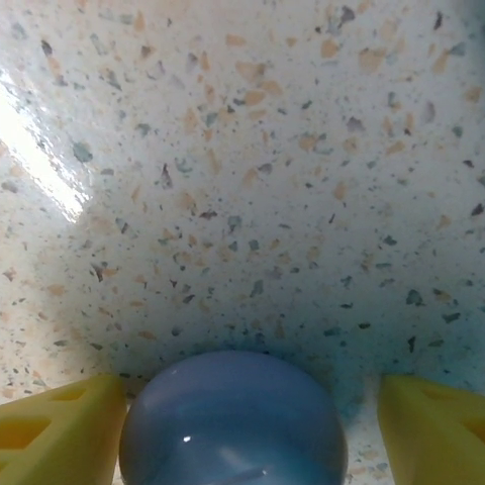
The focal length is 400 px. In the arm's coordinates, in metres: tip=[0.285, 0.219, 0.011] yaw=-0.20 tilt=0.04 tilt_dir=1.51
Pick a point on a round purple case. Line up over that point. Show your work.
Round purple case: at (232, 424)
Spot straight below the gripper: (250, 393)
Error right in the picture: about -0.003 m
Error up in the picture: about 0.012 m, ignoring height (the point only appears below the landing spot because of the viewpoint)
Picture right, in the arm's axes = (cos(yaw), sin(yaw)) = (cos(-0.20), sin(-0.20)) = (0.980, -0.199)
Picture up, in the arm's axes = (-sin(yaw), cos(yaw)) = (0.199, 0.980)
Move = error right * picture right + error up * picture up = -0.003 * (0.980, -0.199) + 0.012 * (0.199, 0.980) = (-0.001, 0.012) m
Goal = tip + move = (0.285, 0.219) + (-0.001, 0.012) = (0.284, 0.231) m
Length of the move = sqrt((-0.001)^2 + 0.012^2) = 0.012 m
Lined up to begin with (within 0.02 m)? 0.012 < 0.02, so yes
